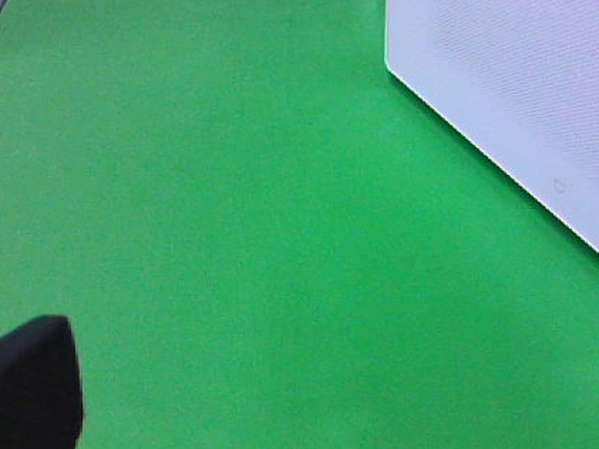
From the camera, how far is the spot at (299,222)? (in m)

0.472m

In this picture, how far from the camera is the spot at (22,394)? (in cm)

10.6cm

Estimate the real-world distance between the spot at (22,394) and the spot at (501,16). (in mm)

366mm

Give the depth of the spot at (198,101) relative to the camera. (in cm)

55.8cm

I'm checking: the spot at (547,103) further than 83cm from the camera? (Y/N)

N

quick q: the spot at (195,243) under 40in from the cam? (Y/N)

Y

